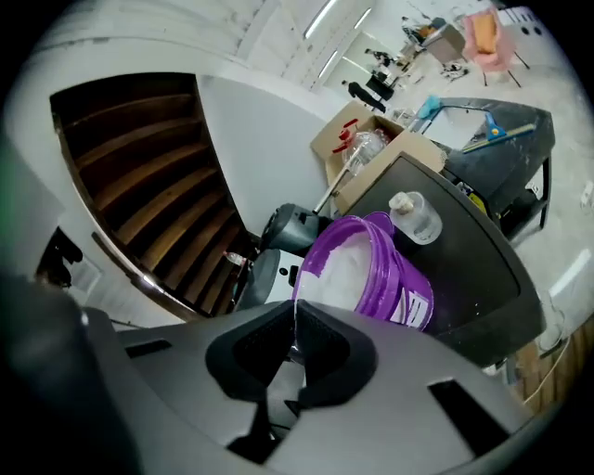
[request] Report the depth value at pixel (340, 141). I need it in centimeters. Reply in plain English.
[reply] Measured from the camera, pixel (340, 141) is 99.2 cm away.
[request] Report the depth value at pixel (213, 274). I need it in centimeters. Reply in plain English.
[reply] Measured from the camera, pixel (213, 274) is 145.2 cm away.
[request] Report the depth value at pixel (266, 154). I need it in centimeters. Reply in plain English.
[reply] Measured from the camera, pixel (266, 154) is 129.0 cm away.
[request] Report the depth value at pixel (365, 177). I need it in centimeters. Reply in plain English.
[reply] Measured from the camera, pixel (365, 177) is 60.3 cm away.
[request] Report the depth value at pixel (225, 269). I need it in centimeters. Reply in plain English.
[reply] Measured from the camera, pixel (225, 269) is 168.2 cm away.
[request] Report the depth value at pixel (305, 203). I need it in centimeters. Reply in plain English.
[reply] Measured from the camera, pixel (305, 203) is 161.4 cm away.
